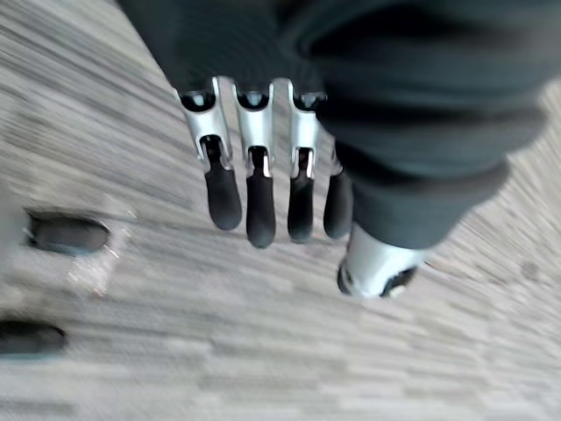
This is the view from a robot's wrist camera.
Question: Estimate how far the spot at pixel (x=42, y=315) lies from the spot at pixel (x=352, y=224) in the physical scene.
Answer: My estimate is 61.1 cm.

Question: In this photo, does the spot at pixel (x=46, y=171) lie less than 70 cm from the point the shot was taken from?
Answer: yes

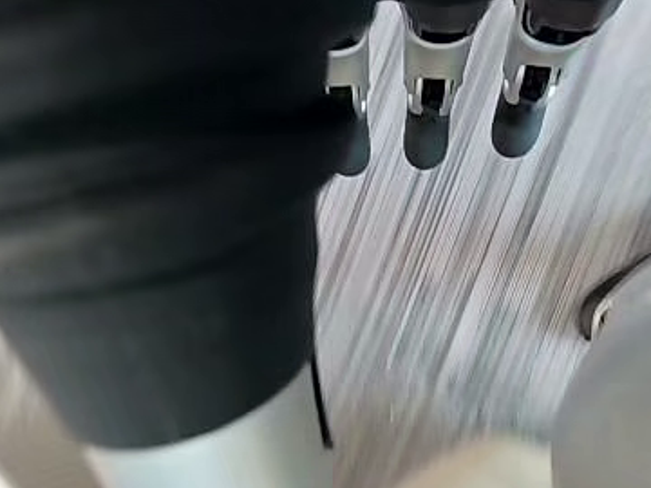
Question: Estimate how far the spot at pixel (x=94, y=219) lies from the spot at pixel (x=530, y=261) in the physical scene.
Answer: My estimate is 52.9 cm.

Question: In this photo, does the spot at pixel (x=626, y=181) lie less than 100 cm from the point the shot was taken from?
Answer: yes

